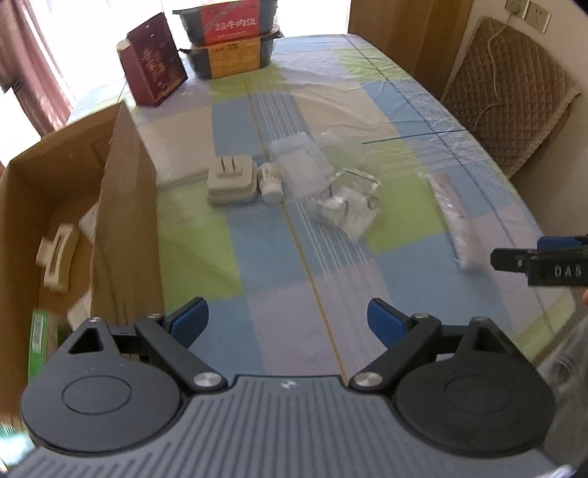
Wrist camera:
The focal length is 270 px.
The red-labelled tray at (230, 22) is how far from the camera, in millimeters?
366 millimeters or so.
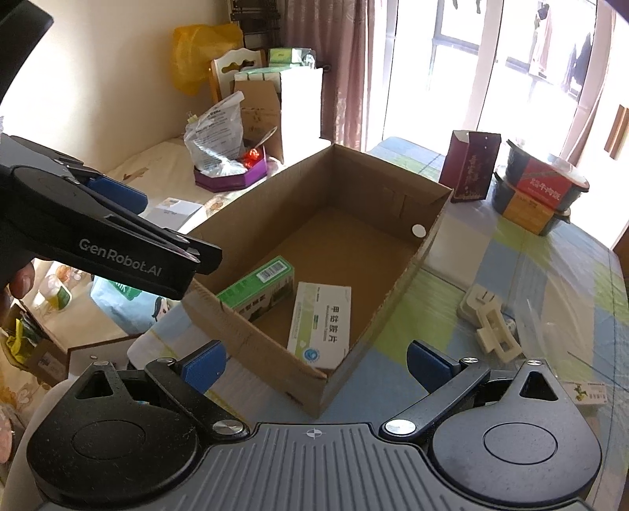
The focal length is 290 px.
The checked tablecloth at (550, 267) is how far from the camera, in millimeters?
459 millimeters or so.
